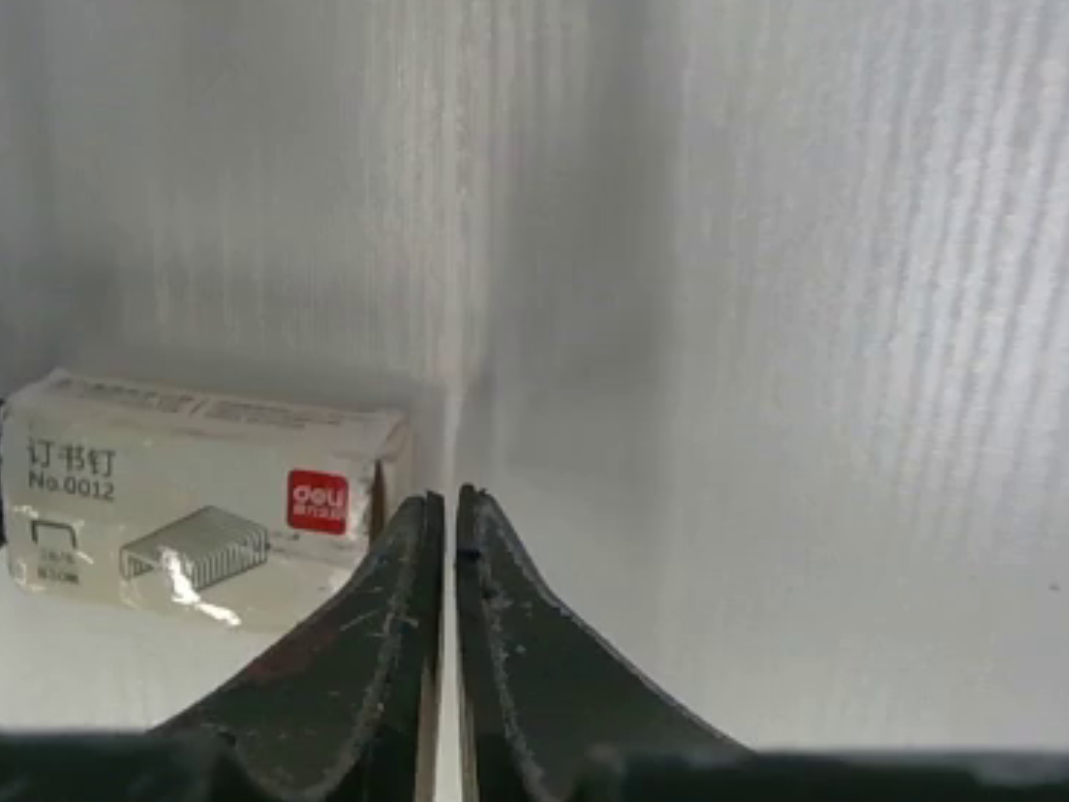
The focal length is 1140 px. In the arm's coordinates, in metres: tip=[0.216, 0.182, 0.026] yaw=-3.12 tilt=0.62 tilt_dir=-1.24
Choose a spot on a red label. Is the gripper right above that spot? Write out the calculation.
Red label: pixel (315, 492)
Where the gripper would land: (475, 474)
Gap right in the image ≈ -0.019 m
Gap up in the image ≈ 0.001 m
Image right, in the arm's axes = (cos(yaw), sin(yaw)) = (cos(-3.12), sin(-3.12)) = (-1.000, -0.022)
Image up, in the arm's axes = (-sin(yaw), cos(yaw)) = (0.022, -1.000)
Move = gap right · image right + gap up · image up = -0.019 · (-1.000, -0.022) + 0.001 · (0.022, -1.000) = (0.019, -0.001) m
Target = tip + move = (0.216, 0.182) + (0.019, -0.001) = (0.235, 0.181) m
Length of the move = √(0.019² + (-0.001)²) = 0.019 m
Lined up (within 0.02 m)? 0.019 < 0.02, so yes
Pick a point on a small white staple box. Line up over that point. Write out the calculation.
Small white staple box: pixel (152, 498)
Where the gripper would land: (475, 474)
Gap right in the image ≈ -0.043 m
Gap up in the image ≈ -0.002 m
Image right, in the arm's axes = (cos(yaw), sin(yaw)) = (cos(-3.12), sin(-3.12)) = (-1.000, -0.022)
Image up, in the arm's axes = (-sin(yaw), cos(yaw)) = (0.022, -1.000)
Move = gap right · image right + gap up · image up = -0.043 · (-1.000, -0.022) + (-0.002) · (0.022, -1.000) = (0.043, 0.003) m
Target = tip + move = (0.216, 0.182) + (0.043, 0.003) = (0.259, 0.185) m
Length of the move = √(0.043² + 0.003²) = 0.043 m
Already lined up (within 0.02 m)? 0.043 ≥ 0.02, so no
